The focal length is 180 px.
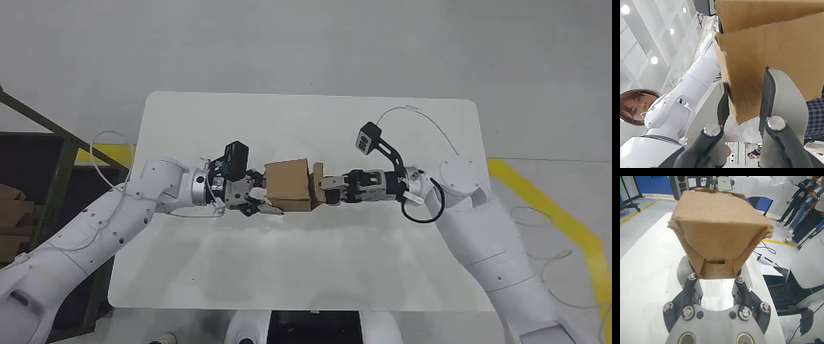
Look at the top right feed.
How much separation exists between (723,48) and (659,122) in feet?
1.53

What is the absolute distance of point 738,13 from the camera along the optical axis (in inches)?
4.64

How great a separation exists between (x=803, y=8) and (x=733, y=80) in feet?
0.24

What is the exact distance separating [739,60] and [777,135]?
63 millimetres

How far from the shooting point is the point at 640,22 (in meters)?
4.86

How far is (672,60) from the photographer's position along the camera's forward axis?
19.889 feet

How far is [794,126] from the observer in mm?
91

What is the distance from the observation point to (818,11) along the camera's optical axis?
12.1cm

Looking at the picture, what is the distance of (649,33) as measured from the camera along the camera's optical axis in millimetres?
5062

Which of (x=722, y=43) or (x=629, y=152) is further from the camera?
(x=629, y=152)

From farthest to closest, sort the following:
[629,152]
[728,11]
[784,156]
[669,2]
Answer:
1. [669,2]
2. [629,152]
3. [728,11]
4. [784,156]

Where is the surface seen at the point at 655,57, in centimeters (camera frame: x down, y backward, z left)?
(-78.6, -544.8, 195.1)

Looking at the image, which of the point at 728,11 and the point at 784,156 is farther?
the point at 728,11

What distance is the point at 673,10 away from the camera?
247.74 inches

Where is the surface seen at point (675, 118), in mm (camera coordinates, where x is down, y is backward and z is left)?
(102, -537, 136)

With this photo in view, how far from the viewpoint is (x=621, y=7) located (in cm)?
468.1

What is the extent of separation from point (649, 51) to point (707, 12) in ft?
18.25

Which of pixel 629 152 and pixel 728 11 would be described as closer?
pixel 728 11

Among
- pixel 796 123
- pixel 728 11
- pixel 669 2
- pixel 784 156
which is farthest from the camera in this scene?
pixel 669 2

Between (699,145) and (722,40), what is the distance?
0.220 feet

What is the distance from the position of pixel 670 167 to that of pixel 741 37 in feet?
0.28

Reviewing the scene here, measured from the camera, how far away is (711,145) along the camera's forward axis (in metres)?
0.08

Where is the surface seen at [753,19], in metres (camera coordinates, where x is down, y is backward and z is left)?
(-0.045, -0.120, -0.021)
